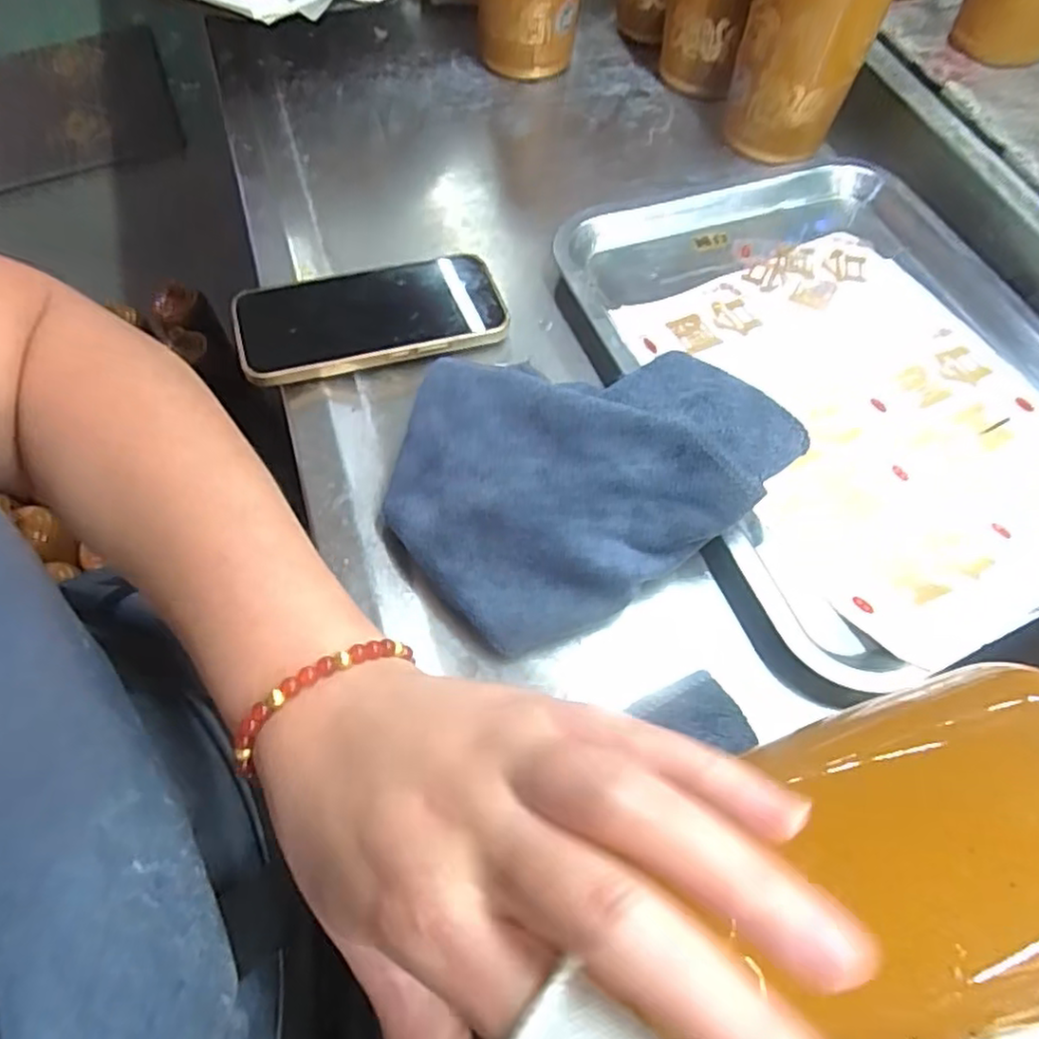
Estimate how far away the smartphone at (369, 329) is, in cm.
39.8
